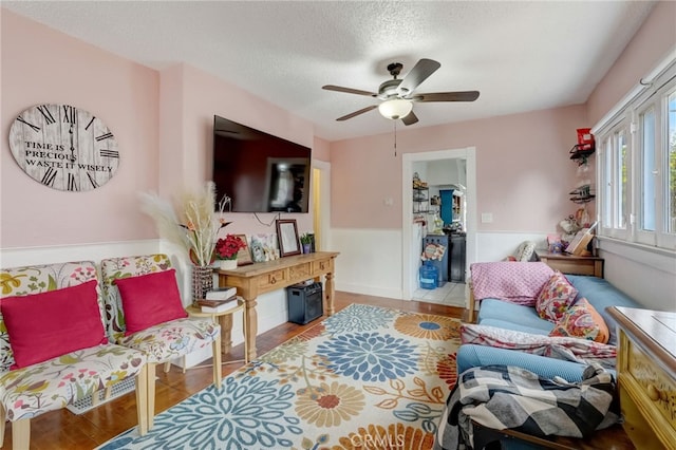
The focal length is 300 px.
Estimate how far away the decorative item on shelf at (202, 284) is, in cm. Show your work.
Endpoints: (195, 265), (196, 302)
Real size ≈ 29.9 cm
Size in the image = √((196 - 195)² + (302 - 265)²) = 37 px
Distance from the camera = focal length × real size / size in the image = 300 × 29.9 / 37 = 242.4 cm
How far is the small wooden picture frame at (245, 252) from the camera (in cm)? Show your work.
Endpoints: (242, 234), (244, 265)
Real size ≈ 31.3 cm
Size in the image = √((244 - 242)² + (265 - 234)²) = 31 px
Distance from the camera = focal length × real size / size in the image = 300 × 31.3 / 31 = 302.9 cm
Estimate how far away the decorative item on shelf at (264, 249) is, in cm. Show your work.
Endpoints: (264, 233), (264, 261)
Real size ≈ 29.9 cm
Size in the image = 261 - 233 = 28 px
Distance from the camera = focal length × real size / size in the image = 300 × 29.9 / 28 = 320.4 cm
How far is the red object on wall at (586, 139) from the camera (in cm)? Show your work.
Endpoints: (585, 127), (585, 149)
Real size ≈ 23.4 cm
Size in the image = 149 - 127 = 22 px
Distance from the camera = focal length × real size / size in the image = 300 × 23.4 / 22 = 319.1 cm
